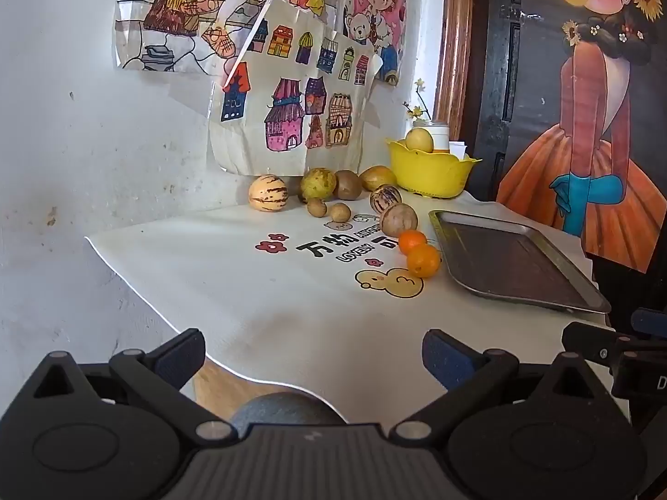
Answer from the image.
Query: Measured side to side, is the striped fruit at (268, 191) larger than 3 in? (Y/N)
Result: N
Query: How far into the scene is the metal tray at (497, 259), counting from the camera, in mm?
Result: Roughly 401 mm from the viewpoint.
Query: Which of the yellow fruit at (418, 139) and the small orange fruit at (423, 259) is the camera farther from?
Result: Looks like the yellow fruit.
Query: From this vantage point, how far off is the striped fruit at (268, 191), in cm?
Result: Looks like 43.6 cm.
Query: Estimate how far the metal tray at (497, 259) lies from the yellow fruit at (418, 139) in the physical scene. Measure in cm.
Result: Just about 31.6 cm.
